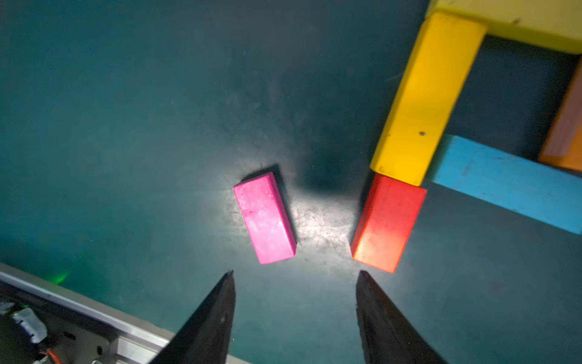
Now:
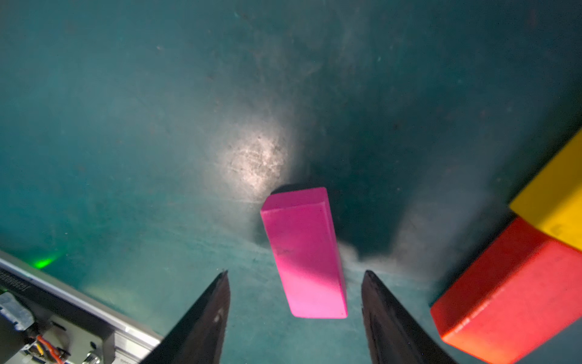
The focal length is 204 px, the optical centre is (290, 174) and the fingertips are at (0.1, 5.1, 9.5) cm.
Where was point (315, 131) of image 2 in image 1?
[262, 138]
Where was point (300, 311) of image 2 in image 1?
[265, 258]
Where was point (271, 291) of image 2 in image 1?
[246, 253]
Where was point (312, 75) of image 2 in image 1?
[256, 108]
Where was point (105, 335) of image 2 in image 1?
[112, 338]
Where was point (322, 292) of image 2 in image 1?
[277, 239]
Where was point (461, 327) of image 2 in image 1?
[361, 246]
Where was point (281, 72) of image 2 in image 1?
[240, 109]
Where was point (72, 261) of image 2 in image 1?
[92, 266]
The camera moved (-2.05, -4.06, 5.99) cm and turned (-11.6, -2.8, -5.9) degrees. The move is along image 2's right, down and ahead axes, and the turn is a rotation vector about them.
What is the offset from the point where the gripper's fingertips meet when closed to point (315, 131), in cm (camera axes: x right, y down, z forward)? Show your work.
Same point in image 1: (262, 138)
Lens distortion: small
With the camera's turn undone = (262, 138) rotated by (11.6, 2.8, 5.9) degrees = (277, 91)
Disparity in y = 91 − 131 = -40 px
Pixels from centre = 91 − 174 = -83 px
Depth = (focal length × move down − pixels from centre × move ahead) ÷ disparity = (204 × (-4.06) − (-83) × 5.99) ÷ (-40) = (-828.24 − (-497.17)) ÷ (-40) = -331.07 ÷ (-40) = 8.3 cm
Right of the camera = (x − centre x) × depth ÷ focal length = (315 − 290) × 8.3 ÷ 204 = 1.0 cm
Down from the camera = (y − centre y) × depth ÷ focal length = (131 − 174) × 8.3 ÷ 204 = -1.7 cm
Offset = (right, down, depth) − fingertips = (1.0, -1.7, 8.3) − (0.1, 5.1, 9.5) = (0.9, -6.8, -1.2) cm
Between the fingers? no
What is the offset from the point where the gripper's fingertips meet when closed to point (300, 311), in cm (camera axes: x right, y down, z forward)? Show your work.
Same point in image 1: (265, 258)
Lens distortion: small
With the camera's turn undone = (265, 258) rotated by (11.6, 2.8, 5.9) degrees = (270, 210)
Disparity in y = 210 − 311 = -101 px
Pixels from centre = 210 − 174 = 36 px
Depth = (focal length × move down − pixels from centre × move ahead) ÷ disparity = (204 × (-4.06) − 36 × 5.99) ÷ (-101) = (-828.24 − 215.64) ÷ (-101) = -1043.88 ÷ (-101) = 10.3 cm
Right of the camera ≈ 0.5 cm
Down from the camera ≈ 6.5 cm
Offset = (right, down, depth) − fingertips = (0.5, 6.5, 10.3) − (0.1, 5.1, 9.5) = (0.4, 1.4, 0.8) cm
Between the fingers? maybe
